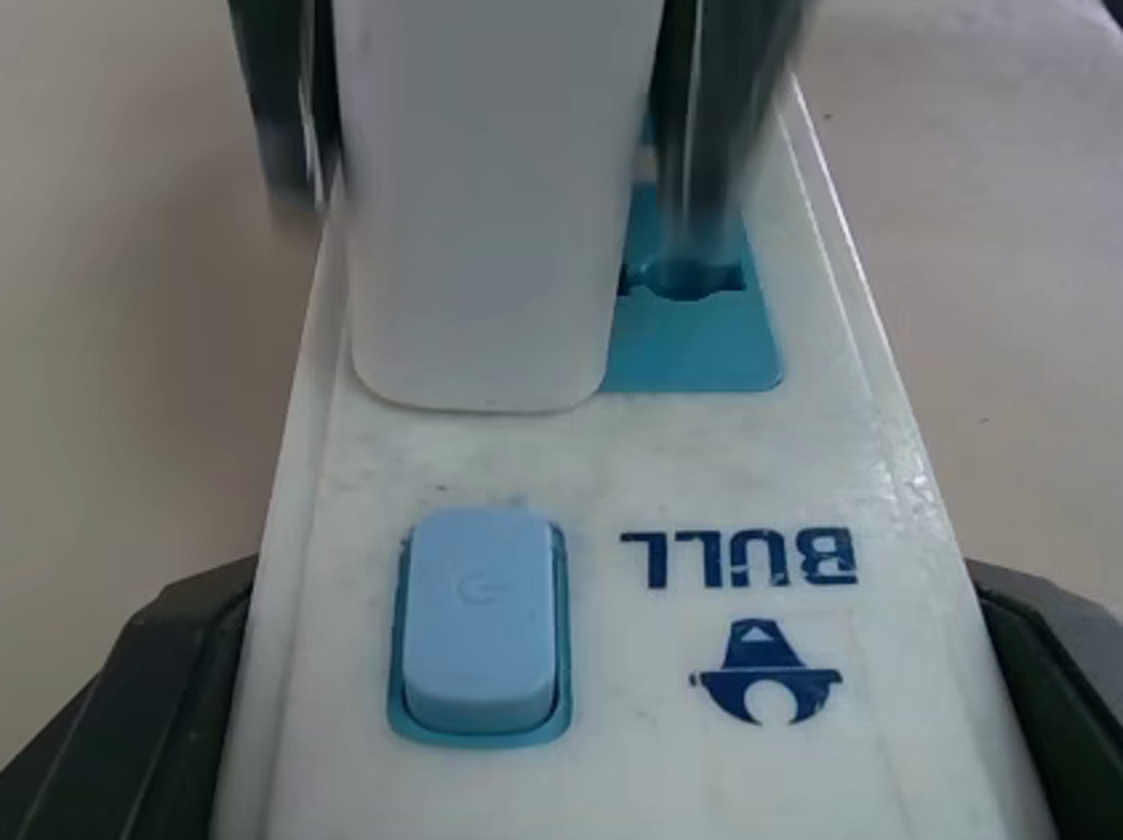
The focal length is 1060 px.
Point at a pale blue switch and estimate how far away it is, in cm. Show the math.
Pixel: (481, 566)
Opposite edges: (401, 622), (561, 622)
Size in pixels = 561 - 401 = 160 px
Physical size ≈ 1.2 cm
Distance = focal length · physical size / size in pixels = 1060 · 1.2 / 160 = 8.0 cm
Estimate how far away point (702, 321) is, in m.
0.104
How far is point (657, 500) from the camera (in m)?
0.090
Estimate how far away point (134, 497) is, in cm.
12.9
